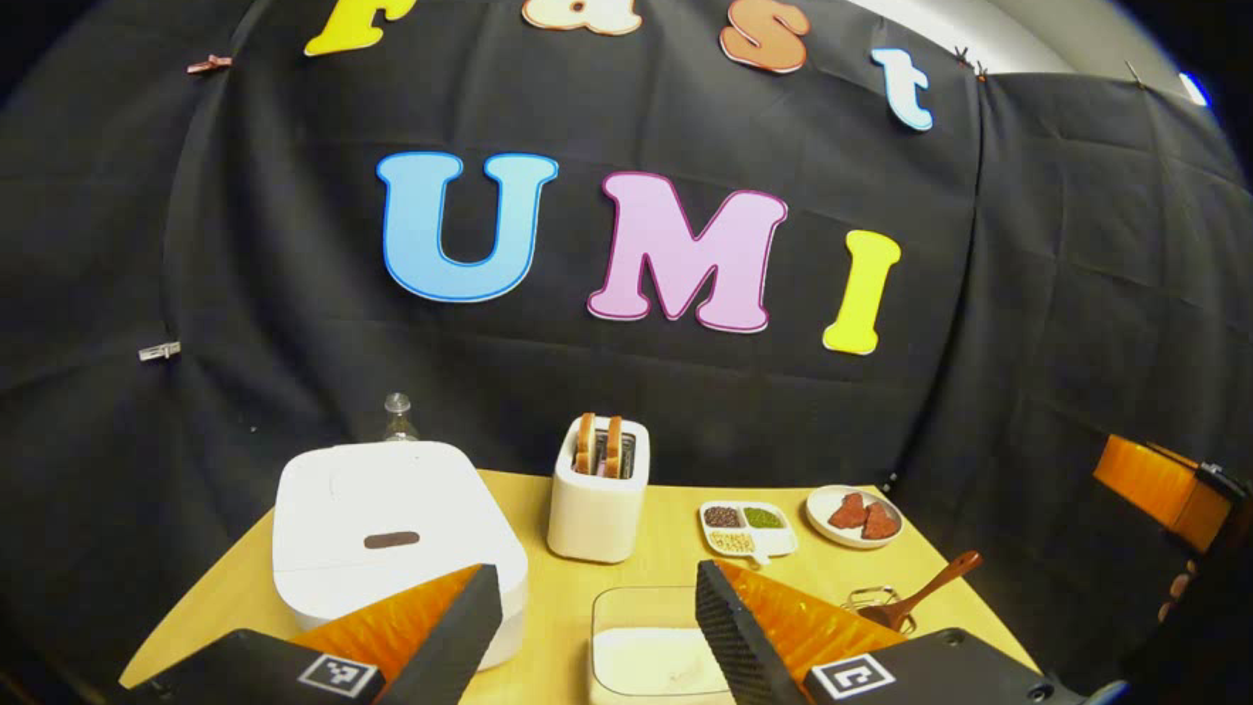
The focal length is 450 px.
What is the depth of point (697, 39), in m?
0.656
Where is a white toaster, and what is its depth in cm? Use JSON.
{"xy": [600, 490], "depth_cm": 55.6}
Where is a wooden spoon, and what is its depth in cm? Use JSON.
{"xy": [933, 589], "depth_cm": 34.5}
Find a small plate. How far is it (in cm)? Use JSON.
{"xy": [853, 514], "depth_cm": 70.4}
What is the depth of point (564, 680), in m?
0.389
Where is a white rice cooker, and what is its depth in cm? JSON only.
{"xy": [386, 532], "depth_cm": 37.6}
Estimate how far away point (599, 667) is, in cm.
38.4
